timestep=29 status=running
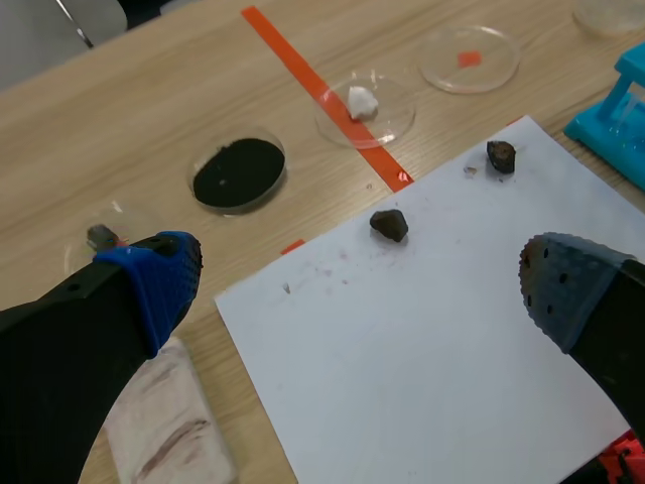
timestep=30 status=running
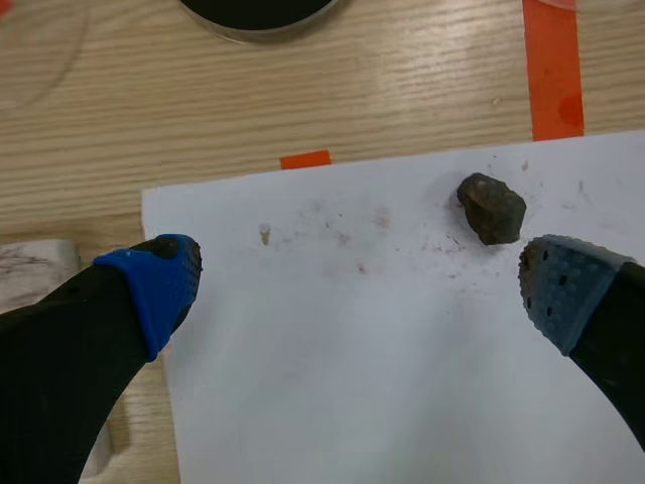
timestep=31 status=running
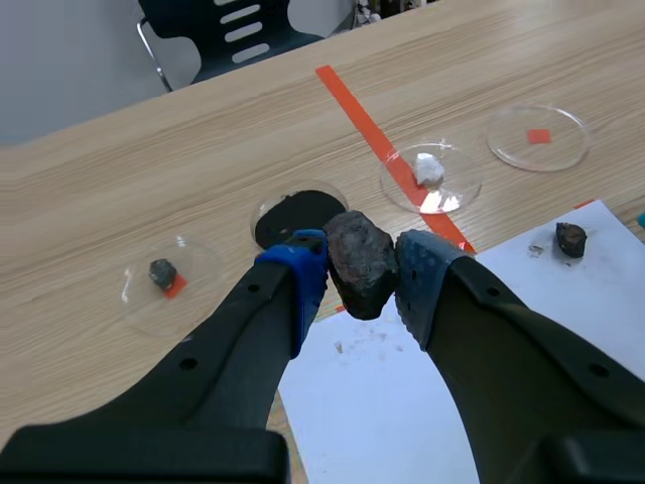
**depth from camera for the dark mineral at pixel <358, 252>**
0.127 metres, roughly.

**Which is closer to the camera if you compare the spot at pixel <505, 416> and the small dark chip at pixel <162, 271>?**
The spot at pixel <505, 416>, it seems.

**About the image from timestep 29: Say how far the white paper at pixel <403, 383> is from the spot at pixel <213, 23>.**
Roughly 0.452 metres.

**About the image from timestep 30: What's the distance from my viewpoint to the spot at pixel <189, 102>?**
0.165 metres.

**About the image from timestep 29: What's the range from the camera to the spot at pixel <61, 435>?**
Depth: 0.067 metres.

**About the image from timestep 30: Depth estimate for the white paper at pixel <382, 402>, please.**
Approximately 0.169 metres.

